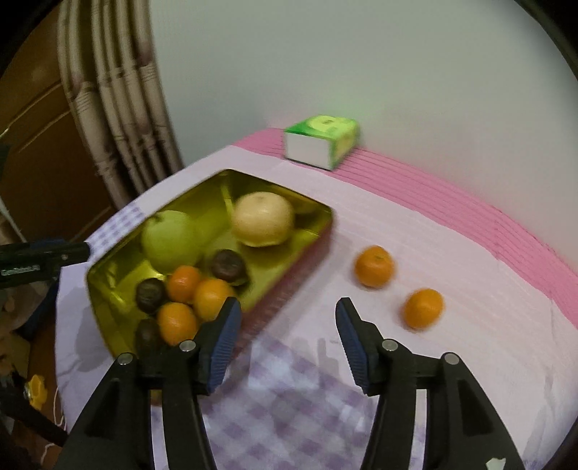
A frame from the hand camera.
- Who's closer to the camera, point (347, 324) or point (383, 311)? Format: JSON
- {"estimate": "point (347, 324)"}
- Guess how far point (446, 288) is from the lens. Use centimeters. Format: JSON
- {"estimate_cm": 19.4}
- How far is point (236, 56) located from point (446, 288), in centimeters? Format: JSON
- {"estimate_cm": 67.4}
